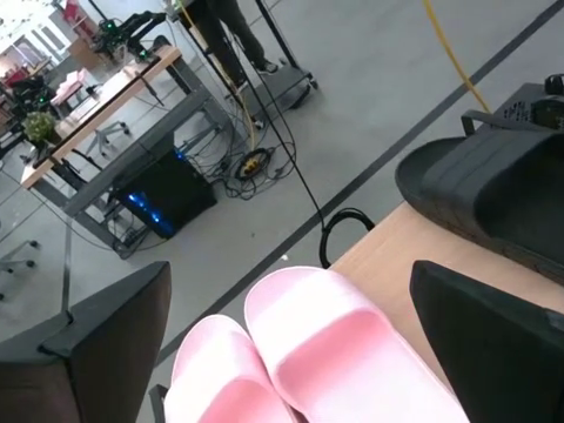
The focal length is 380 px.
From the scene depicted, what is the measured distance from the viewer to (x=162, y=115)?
2.38 m

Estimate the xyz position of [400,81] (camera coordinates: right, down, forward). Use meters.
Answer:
(0.711, -0.787, 2.348)

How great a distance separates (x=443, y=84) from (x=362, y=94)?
0.50 metres

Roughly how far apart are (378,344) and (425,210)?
0.14 meters

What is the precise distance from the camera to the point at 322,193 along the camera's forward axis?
80.35 inches

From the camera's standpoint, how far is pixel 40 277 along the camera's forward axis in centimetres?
310.0

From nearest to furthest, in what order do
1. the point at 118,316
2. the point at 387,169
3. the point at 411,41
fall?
the point at 118,316 < the point at 387,169 < the point at 411,41

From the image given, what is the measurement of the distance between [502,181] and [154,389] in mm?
348

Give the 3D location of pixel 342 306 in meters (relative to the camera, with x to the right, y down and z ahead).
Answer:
(0.043, 0.069, 0.277)

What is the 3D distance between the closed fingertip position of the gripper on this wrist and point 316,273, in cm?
23.0

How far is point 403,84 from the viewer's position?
2316 mm

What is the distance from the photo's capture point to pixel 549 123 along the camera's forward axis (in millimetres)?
517

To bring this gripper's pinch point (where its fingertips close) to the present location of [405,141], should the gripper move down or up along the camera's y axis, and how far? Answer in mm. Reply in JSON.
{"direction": "up", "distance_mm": 376}

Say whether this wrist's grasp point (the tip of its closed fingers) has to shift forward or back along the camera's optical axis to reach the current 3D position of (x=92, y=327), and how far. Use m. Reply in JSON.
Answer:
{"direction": "back", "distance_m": 0.044}

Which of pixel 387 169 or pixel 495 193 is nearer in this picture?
pixel 495 193

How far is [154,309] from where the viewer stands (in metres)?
0.09

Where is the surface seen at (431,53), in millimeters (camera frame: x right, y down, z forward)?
(913, -968, 2379)

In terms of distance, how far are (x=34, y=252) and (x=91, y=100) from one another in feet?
6.36

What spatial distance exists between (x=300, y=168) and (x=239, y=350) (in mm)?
2010

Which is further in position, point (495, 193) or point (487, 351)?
point (495, 193)

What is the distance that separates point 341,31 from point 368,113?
4.450 feet

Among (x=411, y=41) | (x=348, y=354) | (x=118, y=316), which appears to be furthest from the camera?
(x=411, y=41)

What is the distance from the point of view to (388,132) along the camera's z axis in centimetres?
209.2

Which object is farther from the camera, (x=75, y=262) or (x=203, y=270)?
(x=75, y=262)

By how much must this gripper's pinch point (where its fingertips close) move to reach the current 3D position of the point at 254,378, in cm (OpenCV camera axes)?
(-2.4, 10.1, 16.2)

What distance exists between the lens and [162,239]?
2527 mm

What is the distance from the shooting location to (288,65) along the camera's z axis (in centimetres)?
301.7
